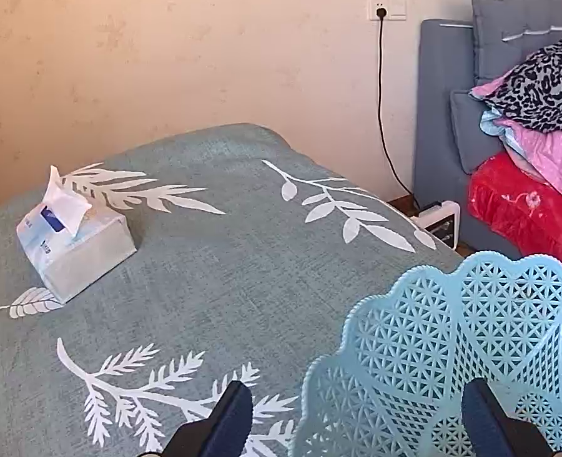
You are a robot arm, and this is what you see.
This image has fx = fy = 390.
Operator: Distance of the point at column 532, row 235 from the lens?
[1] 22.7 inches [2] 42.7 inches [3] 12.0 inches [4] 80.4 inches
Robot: [2]
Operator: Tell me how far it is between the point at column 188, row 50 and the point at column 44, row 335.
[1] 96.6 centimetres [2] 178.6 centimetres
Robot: [1]
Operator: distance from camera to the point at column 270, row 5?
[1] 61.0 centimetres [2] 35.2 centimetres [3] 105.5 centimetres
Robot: [3]
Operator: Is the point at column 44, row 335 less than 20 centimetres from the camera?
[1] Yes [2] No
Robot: [2]
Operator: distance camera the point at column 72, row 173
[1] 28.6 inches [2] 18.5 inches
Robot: [2]
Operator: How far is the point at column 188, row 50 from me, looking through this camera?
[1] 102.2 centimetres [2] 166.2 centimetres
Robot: [1]
